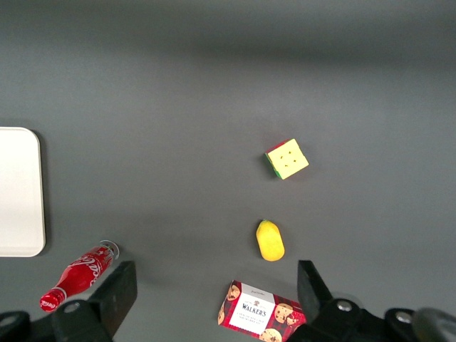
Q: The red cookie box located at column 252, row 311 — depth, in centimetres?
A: I'd estimate 55.1 cm.
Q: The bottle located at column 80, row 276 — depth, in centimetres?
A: I'd estimate 45.4 cm.
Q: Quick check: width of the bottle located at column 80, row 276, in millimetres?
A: About 51 mm.
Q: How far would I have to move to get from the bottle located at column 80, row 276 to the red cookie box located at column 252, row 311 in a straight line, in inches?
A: That's roughly 12.9 in.
